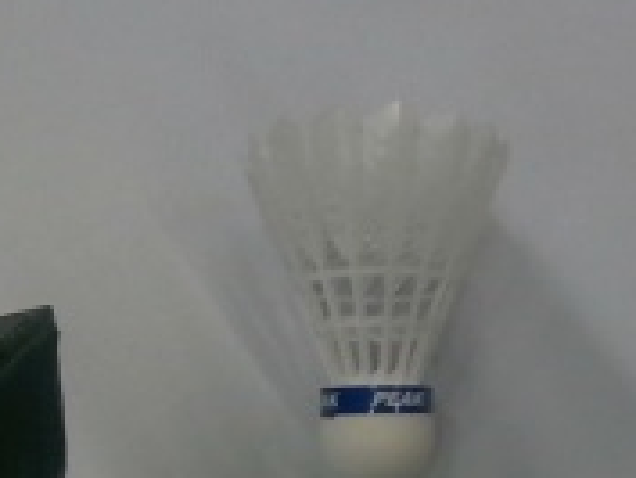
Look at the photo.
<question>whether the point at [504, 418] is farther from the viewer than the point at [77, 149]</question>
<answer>Nope</answer>
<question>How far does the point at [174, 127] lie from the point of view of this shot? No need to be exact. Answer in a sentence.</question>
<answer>That's 23 centimeters.</answer>
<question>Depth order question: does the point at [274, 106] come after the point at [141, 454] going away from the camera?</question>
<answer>Yep</answer>
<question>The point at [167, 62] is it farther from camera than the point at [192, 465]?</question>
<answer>Yep</answer>
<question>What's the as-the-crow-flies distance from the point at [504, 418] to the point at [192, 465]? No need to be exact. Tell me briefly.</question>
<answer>~8 centimeters</answer>
